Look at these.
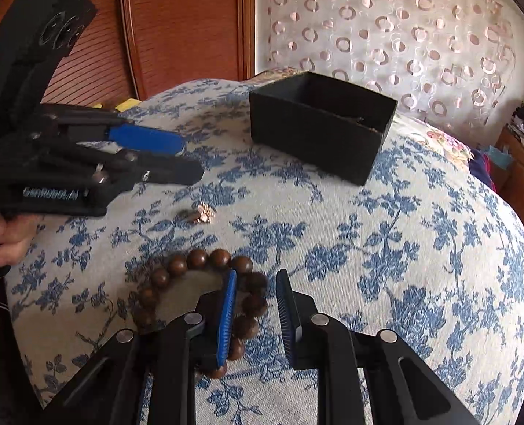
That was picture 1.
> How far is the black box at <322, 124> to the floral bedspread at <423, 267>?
139 mm
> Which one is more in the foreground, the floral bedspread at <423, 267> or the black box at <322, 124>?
The floral bedspread
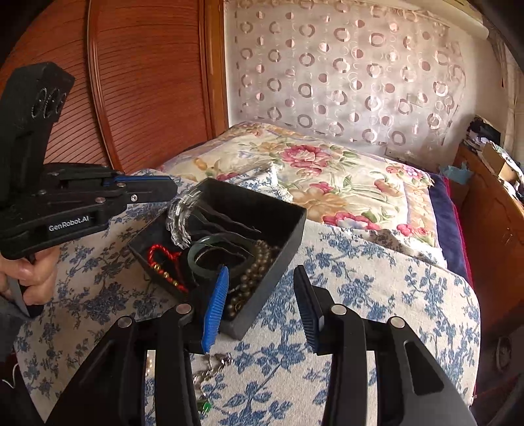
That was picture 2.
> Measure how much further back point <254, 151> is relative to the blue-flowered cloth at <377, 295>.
900 mm
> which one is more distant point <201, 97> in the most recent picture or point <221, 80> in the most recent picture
Point <221, 80> in the most recent picture
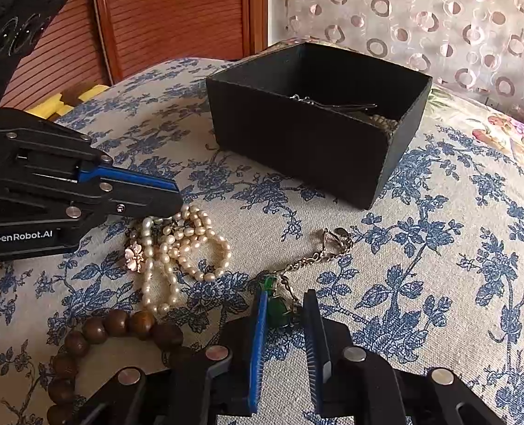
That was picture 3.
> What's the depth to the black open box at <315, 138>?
153 mm
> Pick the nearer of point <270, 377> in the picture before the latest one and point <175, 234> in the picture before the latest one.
Point <270, 377> in the picture before the latest one
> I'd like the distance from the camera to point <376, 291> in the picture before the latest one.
177 mm
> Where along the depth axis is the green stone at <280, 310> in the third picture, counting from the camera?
120 mm
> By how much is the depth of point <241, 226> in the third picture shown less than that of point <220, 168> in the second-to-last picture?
739 mm
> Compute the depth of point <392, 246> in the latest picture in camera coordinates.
145 mm
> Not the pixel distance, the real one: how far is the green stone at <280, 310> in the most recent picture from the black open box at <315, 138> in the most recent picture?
92 mm
